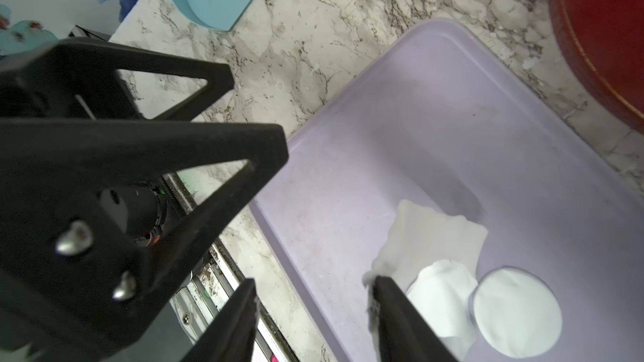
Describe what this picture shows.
A black robot gripper is over a pale purple tray holding thin white pieces, on a marbled surface with a red object at the top right.
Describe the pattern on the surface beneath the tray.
Grey and white marbling
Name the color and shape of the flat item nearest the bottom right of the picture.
A white, round disc
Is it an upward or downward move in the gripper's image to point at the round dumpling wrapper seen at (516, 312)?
down
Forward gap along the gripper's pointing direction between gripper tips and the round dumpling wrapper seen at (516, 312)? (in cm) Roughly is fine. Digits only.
6
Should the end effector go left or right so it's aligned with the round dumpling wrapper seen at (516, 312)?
right
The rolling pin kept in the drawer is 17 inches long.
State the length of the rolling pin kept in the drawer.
The rolling pin kept in the drawer is 17 inches long.
